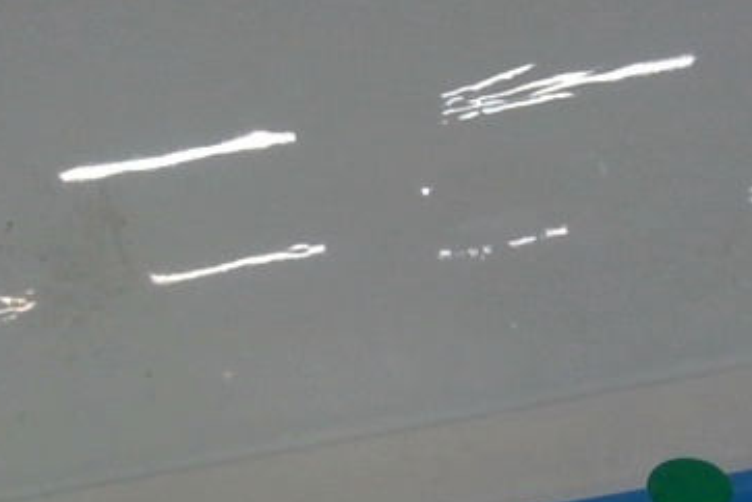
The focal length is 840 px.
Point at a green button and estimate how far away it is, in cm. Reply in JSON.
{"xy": [686, 488], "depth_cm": 39.0}
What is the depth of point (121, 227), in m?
0.570
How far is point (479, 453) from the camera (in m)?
0.556
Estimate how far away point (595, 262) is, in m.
0.583
